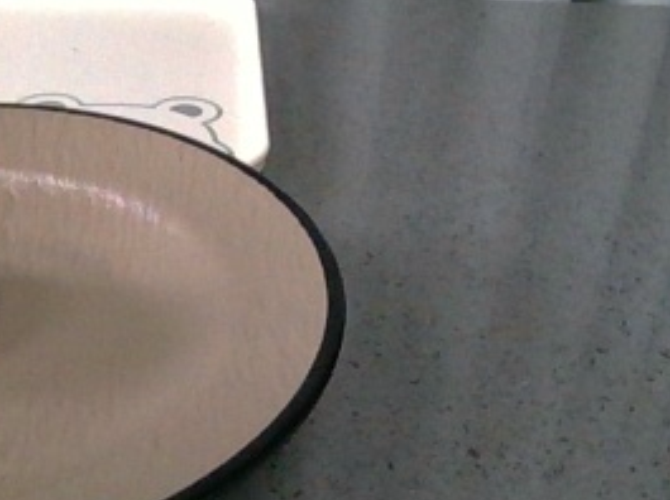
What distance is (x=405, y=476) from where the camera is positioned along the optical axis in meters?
0.29

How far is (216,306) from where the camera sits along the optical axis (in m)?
0.29

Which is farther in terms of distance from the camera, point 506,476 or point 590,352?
point 590,352

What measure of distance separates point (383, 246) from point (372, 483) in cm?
13.7

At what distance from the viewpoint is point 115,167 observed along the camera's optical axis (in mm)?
342

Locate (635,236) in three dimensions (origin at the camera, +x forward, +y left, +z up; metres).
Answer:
(0.431, -0.119, 0.006)

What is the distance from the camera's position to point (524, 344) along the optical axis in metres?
0.35

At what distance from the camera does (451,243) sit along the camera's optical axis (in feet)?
1.35

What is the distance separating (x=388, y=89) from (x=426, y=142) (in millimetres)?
74

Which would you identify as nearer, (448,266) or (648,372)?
(648,372)

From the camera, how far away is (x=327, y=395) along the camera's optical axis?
0.32 m

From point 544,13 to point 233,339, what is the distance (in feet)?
1.64

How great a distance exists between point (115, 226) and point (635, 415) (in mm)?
174

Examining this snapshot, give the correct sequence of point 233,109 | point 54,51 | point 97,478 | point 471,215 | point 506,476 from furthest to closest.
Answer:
1. point 54,51
2. point 233,109
3. point 471,215
4. point 506,476
5. point 97,478

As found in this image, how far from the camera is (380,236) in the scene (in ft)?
1.34

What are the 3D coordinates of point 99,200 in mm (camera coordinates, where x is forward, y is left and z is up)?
(336, 80, 17)

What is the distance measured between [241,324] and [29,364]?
62 mm

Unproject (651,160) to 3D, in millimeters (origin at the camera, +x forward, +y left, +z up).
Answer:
(500, -145, 42)

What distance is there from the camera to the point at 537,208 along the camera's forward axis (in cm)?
44.6

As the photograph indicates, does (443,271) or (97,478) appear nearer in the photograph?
(97,478)

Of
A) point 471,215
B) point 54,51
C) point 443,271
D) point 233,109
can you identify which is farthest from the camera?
point 54,51

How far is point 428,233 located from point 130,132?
5.16 inches

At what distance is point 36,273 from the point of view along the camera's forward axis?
315 mm
